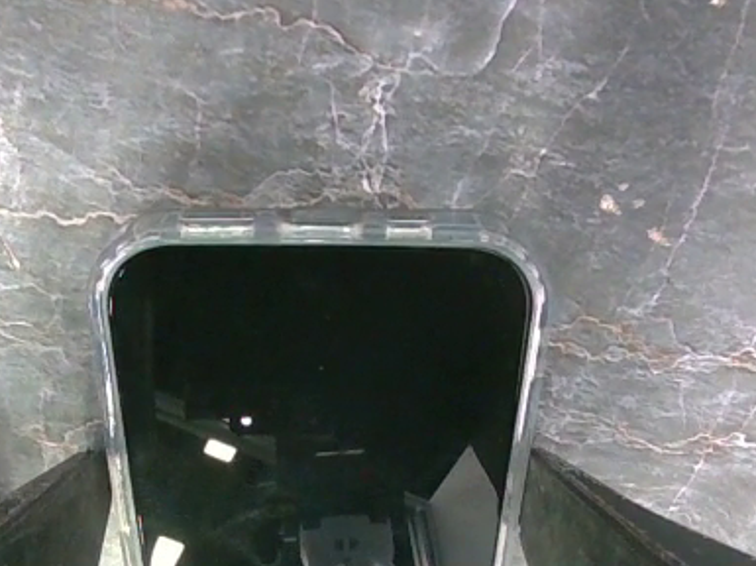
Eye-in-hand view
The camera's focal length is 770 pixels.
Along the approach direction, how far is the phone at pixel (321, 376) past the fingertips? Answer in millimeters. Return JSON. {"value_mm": 6}
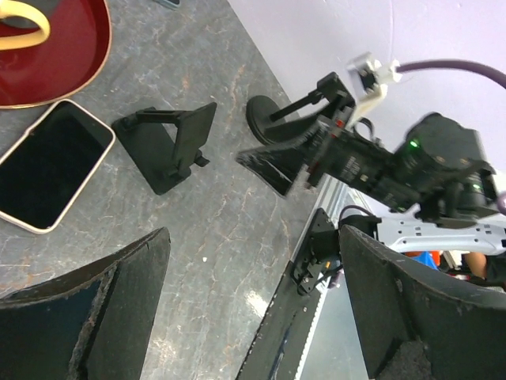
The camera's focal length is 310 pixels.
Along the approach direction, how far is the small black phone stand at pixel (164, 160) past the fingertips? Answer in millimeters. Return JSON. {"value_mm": 239}
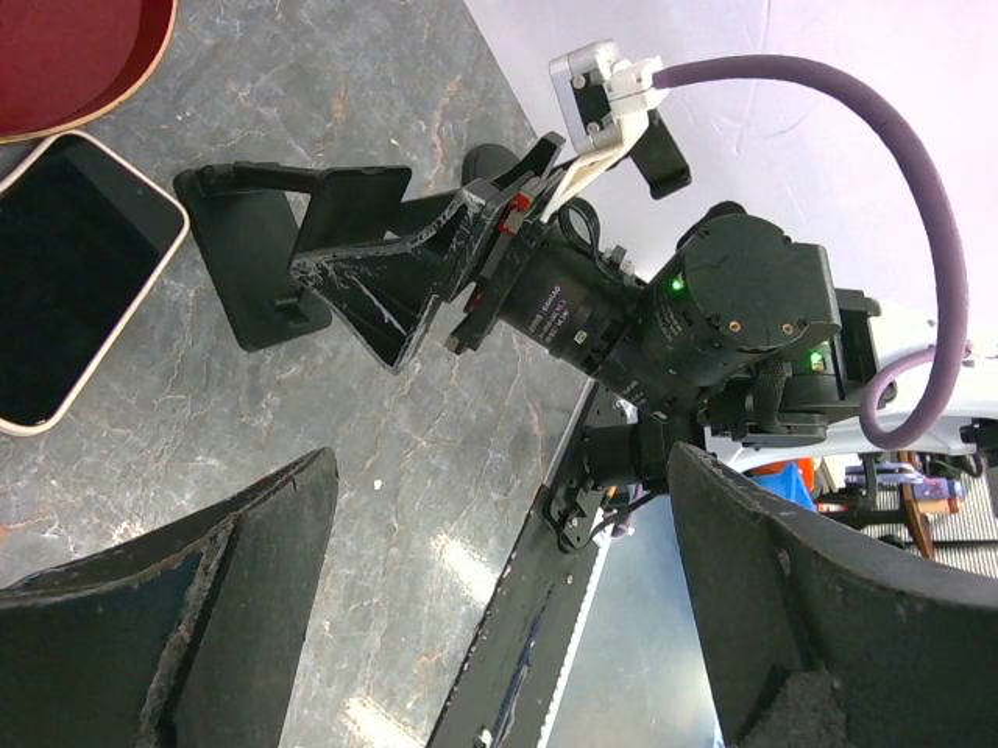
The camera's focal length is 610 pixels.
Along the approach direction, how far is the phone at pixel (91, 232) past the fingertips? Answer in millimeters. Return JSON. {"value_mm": 173}
